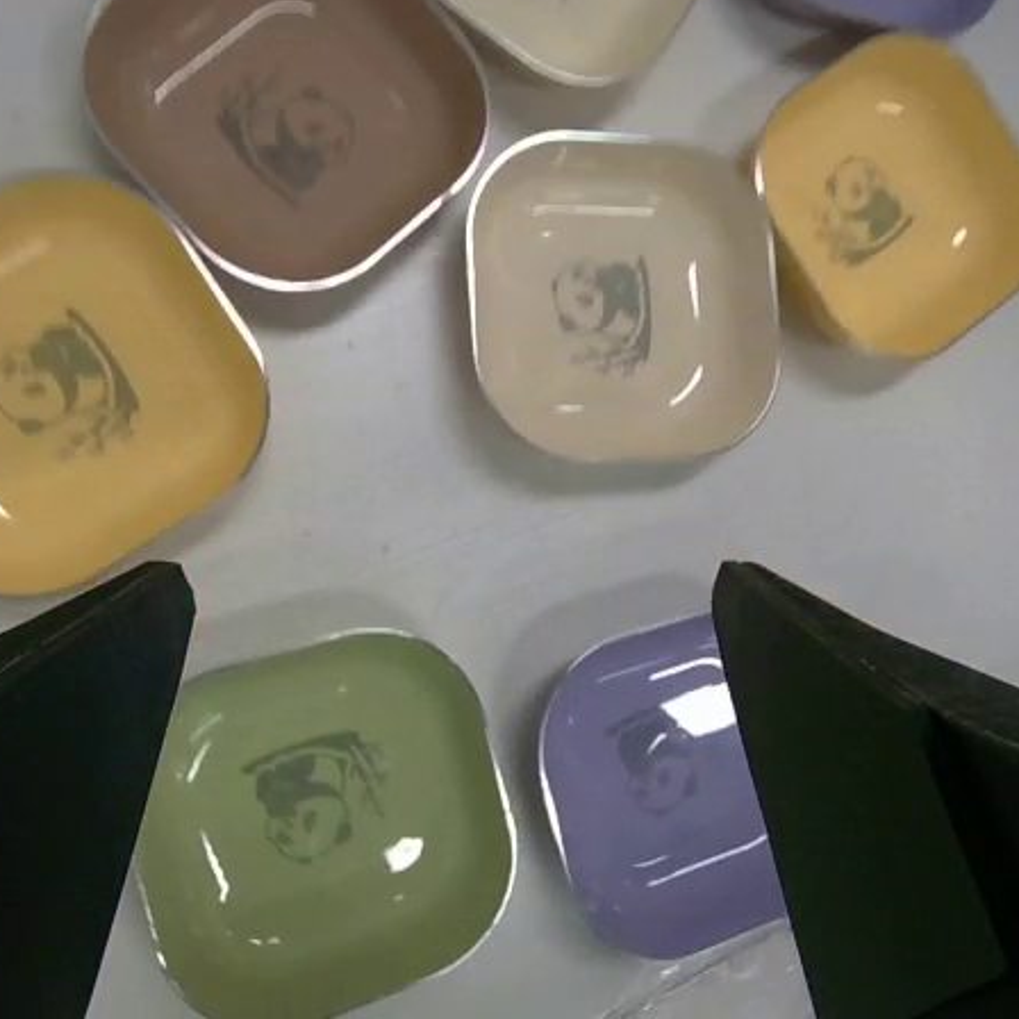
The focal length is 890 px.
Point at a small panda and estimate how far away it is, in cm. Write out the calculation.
Pixel: (290, 137)
Edges: (244, 86), (328, 170)
Apparent size = sqrt((328 - 244)**2 + (170 - 86)**2) = 119 px
True size ~ 5.0 cm
Depth = focal length * true size / apparent size = 890 * 5.0 / 119 = 37.4 cm
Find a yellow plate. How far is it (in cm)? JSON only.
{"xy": [37, 383], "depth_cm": 35.7}
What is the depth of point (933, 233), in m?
0.462
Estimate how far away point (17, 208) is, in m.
0.336
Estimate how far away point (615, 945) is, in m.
0.378
